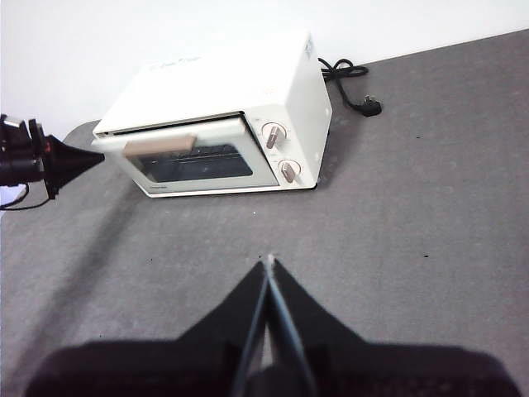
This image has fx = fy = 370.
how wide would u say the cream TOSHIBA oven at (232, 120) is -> about 256 millimeters
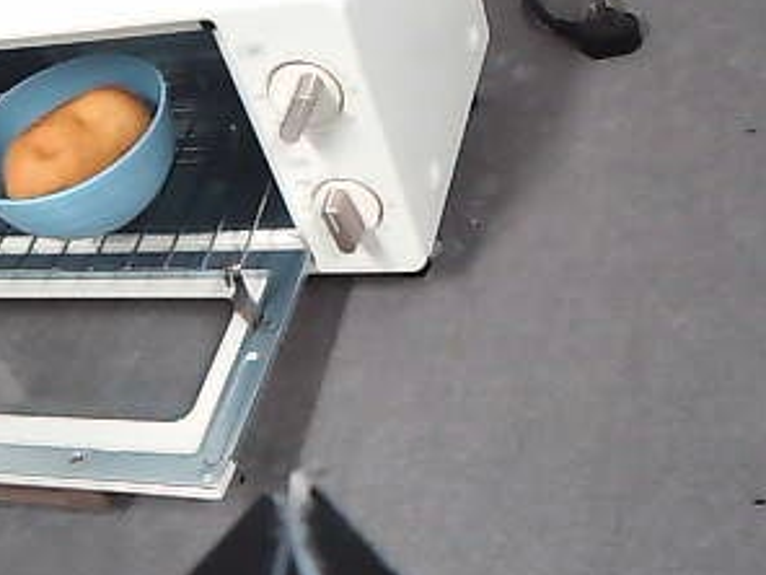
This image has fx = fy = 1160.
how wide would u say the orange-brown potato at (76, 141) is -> about 42 millimeters
